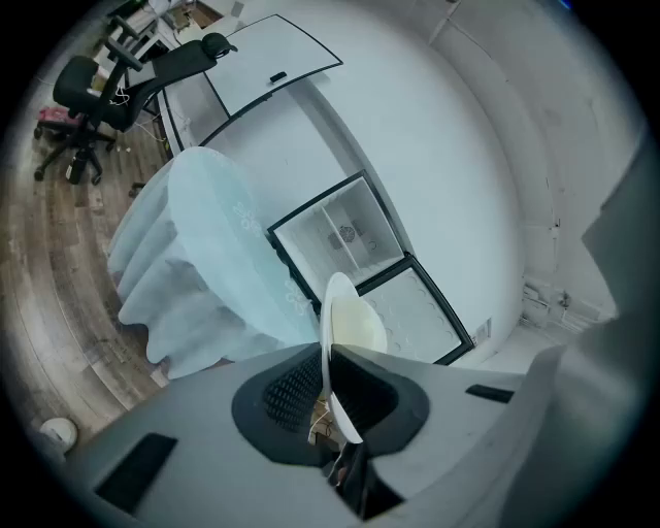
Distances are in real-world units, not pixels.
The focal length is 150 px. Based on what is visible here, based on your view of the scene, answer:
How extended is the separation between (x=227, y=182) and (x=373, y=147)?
91.2 cm

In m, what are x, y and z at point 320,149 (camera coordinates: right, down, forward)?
(-0.069, -0.840, 0.977)

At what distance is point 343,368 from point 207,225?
40.2cm

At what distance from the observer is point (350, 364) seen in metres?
0.081

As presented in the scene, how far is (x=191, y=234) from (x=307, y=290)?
462mm

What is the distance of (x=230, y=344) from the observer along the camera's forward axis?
30.2 centimetres

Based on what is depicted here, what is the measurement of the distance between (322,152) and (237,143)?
702 mm

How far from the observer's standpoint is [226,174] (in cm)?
50.9

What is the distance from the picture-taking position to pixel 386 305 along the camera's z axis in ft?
1.761

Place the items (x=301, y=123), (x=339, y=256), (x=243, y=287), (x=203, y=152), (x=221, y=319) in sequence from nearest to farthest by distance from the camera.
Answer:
1. (x=221, y=319)
2. (x=243, y=287)
3. (x=203, y=152)
4. (x=339, y=256)
5. (x=301, y=123)

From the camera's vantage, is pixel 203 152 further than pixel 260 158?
No

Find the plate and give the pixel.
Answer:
(345, 331)

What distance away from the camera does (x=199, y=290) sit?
9.25 inches

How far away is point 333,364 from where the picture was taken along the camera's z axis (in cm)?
9.9

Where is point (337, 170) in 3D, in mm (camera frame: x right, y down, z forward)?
(57, -671, 1011)

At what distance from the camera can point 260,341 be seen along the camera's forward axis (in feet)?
1.060

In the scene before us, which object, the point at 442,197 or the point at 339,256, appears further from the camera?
the point at 442,197

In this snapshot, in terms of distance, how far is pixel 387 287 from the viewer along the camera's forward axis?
556 mm
